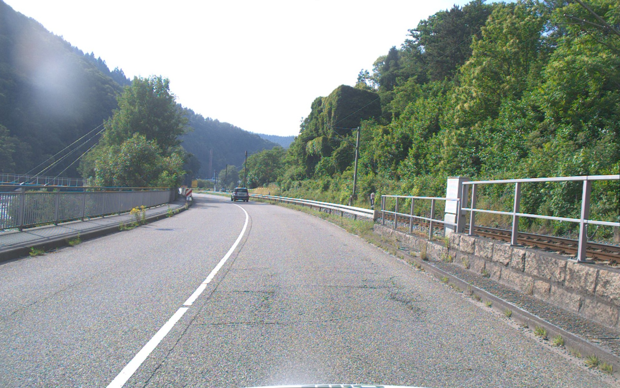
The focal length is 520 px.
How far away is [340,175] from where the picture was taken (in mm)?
67889

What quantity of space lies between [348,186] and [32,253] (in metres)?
44.9

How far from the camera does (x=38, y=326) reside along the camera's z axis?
5.86 meters

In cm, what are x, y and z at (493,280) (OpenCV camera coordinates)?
(300, 144, 875)

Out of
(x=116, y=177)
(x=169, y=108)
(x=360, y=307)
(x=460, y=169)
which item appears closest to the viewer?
(x=360, y=307)

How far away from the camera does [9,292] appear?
760cm

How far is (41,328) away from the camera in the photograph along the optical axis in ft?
18.7

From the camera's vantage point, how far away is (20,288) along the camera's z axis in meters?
7.86

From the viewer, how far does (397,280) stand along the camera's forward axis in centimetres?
924

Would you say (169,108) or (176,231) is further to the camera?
(169,108)

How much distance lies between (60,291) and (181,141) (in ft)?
209

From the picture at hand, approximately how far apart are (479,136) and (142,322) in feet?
107

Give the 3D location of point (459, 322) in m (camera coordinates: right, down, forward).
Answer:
(1.77, 1.53, 6.39)

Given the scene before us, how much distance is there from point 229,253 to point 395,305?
22.1 feet

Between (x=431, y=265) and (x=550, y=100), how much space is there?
1920cm

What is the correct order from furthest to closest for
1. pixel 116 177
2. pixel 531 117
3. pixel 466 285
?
pixel 116 177 → pixel 531 117 → pixel 466 285

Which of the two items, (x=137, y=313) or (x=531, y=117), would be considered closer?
(x=137, y=313)

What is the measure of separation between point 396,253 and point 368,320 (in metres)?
6.97

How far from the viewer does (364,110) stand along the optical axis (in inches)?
3037

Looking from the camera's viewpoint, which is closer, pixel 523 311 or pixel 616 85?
pixel 523 311

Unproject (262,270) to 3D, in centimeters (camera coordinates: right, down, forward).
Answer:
(-104, 148, 1023)

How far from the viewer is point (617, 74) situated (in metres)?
25.2

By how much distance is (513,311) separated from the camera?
6.63m
